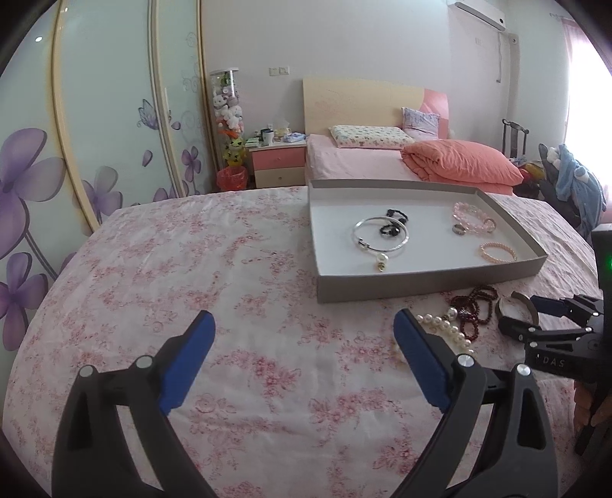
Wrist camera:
The camera is separated from the surface at 495,231 by 0.3 m.
The camera is separated from the surface at 269,119 by 1.9 m.
The camera is separated from the surface at 188,129 by 1.5 m.
The camera is separated from the surface at 199,133 by 1.7 m.
The camera is separated from the surface at 222,115 by 1.7 m.
